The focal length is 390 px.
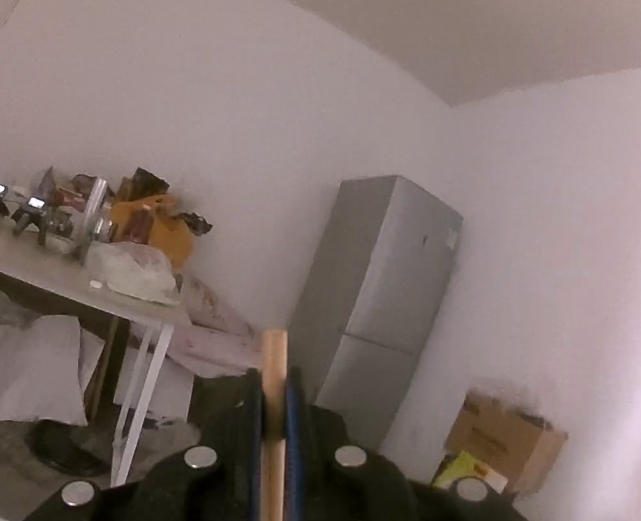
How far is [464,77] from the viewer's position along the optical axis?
8.016 ft

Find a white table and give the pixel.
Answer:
(24, 253)

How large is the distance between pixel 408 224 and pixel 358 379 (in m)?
0.863

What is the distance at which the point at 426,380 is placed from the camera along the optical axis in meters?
2.157

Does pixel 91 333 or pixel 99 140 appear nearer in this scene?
pixel 91 333

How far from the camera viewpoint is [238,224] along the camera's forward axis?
7.351ft

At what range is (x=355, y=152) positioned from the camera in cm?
253.8

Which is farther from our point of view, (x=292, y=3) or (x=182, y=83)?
(x=292, y=3)

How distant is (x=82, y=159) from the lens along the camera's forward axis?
5.964 ft

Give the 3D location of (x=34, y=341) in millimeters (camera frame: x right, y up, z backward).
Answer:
(-1051, -288, -1144)

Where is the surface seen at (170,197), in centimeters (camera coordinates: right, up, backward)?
(-70.0, 30.7, -174.2)

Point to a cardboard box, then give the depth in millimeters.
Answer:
(508, 432), 1337 millimeters

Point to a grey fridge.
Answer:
[381,298]

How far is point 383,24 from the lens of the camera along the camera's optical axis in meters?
2.231

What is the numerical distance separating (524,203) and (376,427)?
1540 millimetres

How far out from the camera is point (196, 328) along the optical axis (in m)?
1.920

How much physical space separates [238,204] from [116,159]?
0.756 metres

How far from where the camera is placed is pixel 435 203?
6.994ft

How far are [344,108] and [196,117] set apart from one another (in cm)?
97.2
